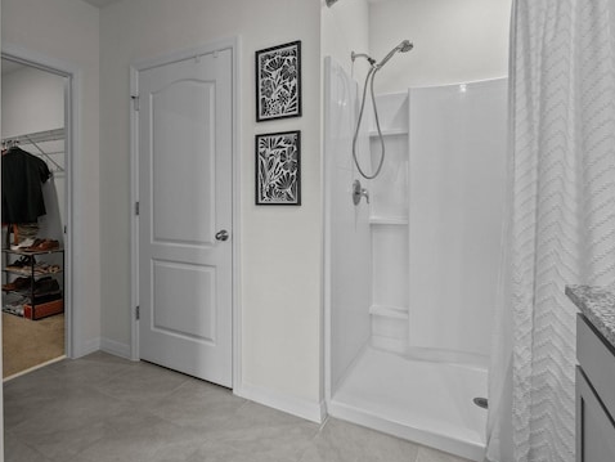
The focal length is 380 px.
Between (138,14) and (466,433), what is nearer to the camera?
(466,433)

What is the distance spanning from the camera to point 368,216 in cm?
277

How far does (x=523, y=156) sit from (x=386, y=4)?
1.87 m

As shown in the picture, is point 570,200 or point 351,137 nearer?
point 570,200

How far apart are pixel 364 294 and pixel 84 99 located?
2.43 m

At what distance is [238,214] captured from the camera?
2.15 metres

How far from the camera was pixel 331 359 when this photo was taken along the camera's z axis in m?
2.07

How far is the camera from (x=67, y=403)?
2.06 metres

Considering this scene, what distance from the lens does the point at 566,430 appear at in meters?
1.49

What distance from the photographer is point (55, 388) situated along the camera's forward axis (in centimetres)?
221

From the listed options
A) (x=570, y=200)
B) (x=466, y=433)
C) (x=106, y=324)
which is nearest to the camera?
(x=570, y=200)

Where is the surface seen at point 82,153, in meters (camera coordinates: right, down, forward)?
(-1.61, -0.55, 2.53)

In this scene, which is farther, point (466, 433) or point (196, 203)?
point (196, 203)

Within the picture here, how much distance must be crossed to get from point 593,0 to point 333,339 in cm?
180

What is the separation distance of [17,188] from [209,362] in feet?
9.42

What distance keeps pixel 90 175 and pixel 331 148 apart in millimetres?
1817

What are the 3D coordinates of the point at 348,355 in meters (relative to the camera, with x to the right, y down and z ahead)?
(0.23, 0.75, 2.40)

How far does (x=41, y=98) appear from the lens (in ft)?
11.9

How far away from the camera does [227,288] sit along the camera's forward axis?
7.32 ft

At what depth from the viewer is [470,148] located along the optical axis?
2457 mm

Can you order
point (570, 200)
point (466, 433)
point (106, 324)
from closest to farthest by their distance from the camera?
1. point (570, 200)
2. point (466, 433)
3. point (106, 324)

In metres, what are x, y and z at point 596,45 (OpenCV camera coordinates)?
(1.00, -0.65, 1.37)

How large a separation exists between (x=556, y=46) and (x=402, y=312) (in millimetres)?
1870
